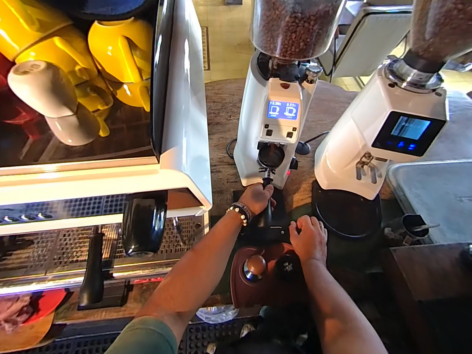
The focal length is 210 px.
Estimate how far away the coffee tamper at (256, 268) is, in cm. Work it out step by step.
Opposite edges: (254, 254), (254, 282)
Real size ≈ 7.1 cm
Apparent size = 282 − 254 = 28 px
Depth = focal length × real size / apparent size = 210 × 7.1 / 28 = 53.2 cm
